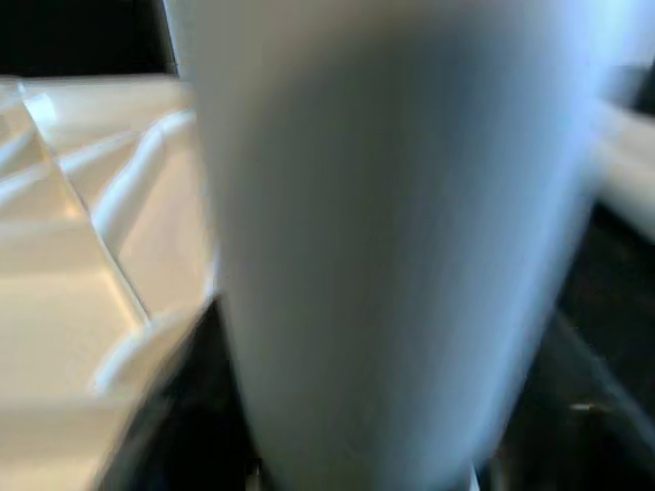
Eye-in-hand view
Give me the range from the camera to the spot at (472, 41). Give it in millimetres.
40 millimetres
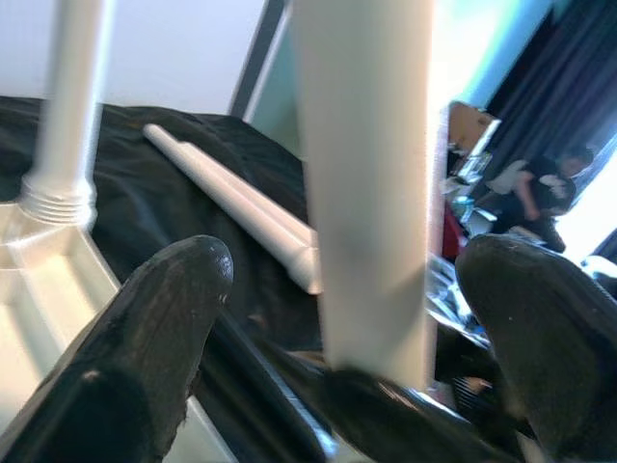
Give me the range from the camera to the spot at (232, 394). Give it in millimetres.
298 millimetres
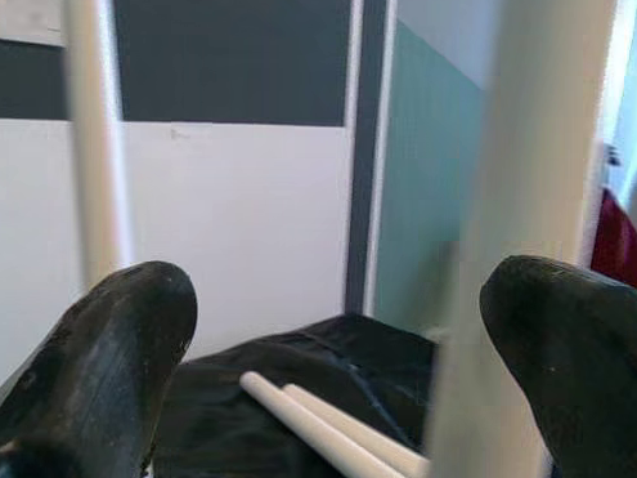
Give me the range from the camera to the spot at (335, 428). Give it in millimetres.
600 millimetres
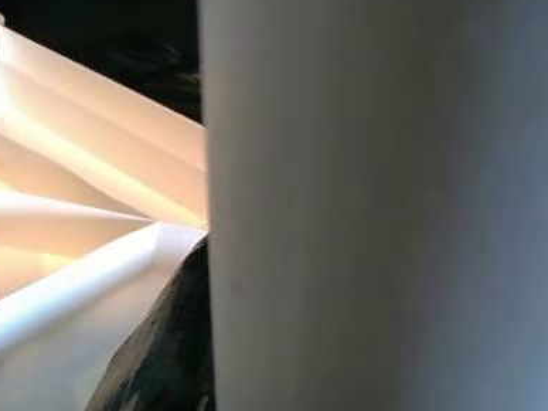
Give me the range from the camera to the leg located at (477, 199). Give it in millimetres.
48 millimetres
